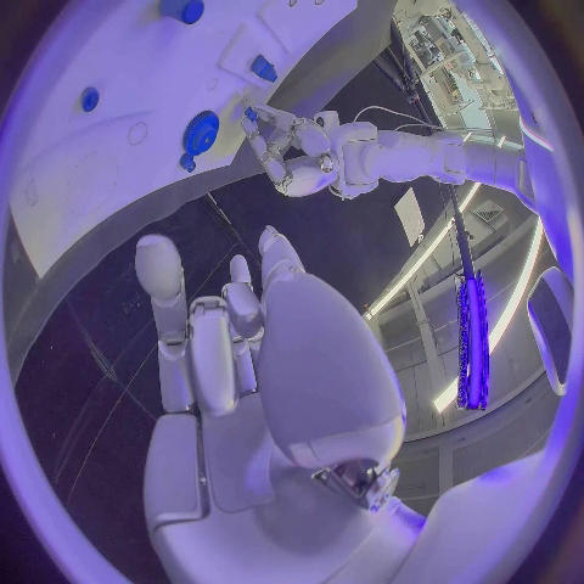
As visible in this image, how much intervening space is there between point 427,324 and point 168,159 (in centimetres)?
261.9

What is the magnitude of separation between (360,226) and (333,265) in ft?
0.88

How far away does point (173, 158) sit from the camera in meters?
0.18

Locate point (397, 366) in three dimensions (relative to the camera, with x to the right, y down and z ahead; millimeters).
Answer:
(1805, 983, 2192)

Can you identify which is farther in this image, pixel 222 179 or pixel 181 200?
pixel 222 179

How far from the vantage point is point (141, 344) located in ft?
1.67

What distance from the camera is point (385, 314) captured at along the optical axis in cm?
263.9

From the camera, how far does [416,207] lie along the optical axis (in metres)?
0.89

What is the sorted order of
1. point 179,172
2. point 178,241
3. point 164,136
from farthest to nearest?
point 178,241 > point 179,172 > point 164,136

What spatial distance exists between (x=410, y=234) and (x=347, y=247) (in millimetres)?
524

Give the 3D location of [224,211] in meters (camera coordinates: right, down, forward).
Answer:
(-0.358, -0.375, 0.875)

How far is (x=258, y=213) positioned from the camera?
2.922 ft

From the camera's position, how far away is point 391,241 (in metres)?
0.98

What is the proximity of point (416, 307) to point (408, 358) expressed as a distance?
683mm

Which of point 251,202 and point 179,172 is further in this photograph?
point 251,202

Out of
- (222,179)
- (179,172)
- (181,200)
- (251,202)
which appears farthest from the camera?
(251,202)

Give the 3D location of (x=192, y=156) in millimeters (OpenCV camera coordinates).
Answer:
(-146, -170, 200)

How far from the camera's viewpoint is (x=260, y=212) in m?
0.89

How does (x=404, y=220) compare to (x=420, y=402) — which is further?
(x=420, y=402)

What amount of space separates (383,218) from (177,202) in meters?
1.11

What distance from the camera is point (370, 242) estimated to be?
981 mm

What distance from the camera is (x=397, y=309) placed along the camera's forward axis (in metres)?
2.45

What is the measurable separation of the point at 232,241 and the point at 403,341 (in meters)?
2.73
